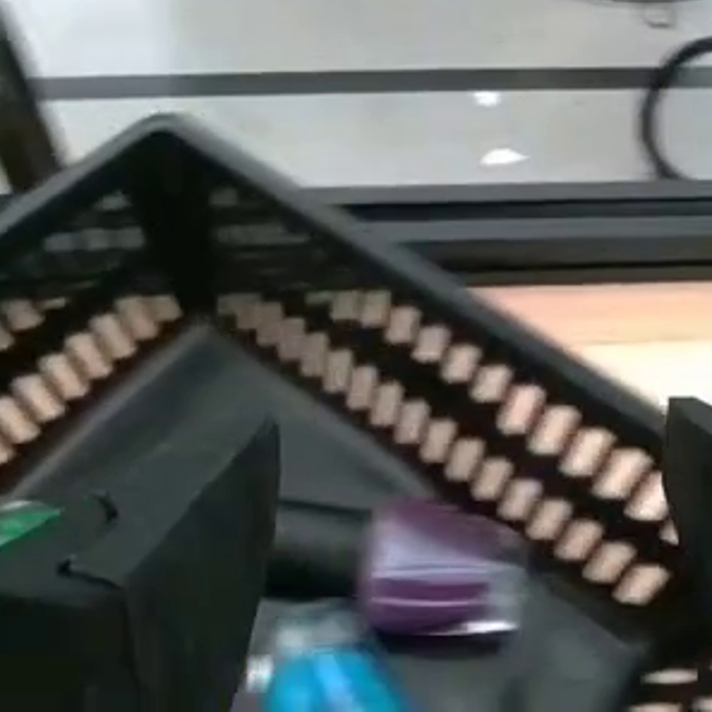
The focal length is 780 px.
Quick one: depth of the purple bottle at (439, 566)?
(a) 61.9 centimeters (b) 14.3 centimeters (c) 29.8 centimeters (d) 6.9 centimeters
b
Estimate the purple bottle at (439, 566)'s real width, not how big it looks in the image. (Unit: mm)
31 millimeters
